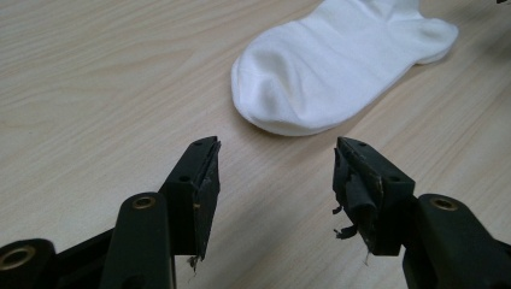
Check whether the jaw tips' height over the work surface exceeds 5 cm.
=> no
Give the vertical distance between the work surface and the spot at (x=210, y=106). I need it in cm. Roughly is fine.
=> Its height is 0 cm.
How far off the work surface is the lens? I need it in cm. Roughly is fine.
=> The camera is at 13 cm.
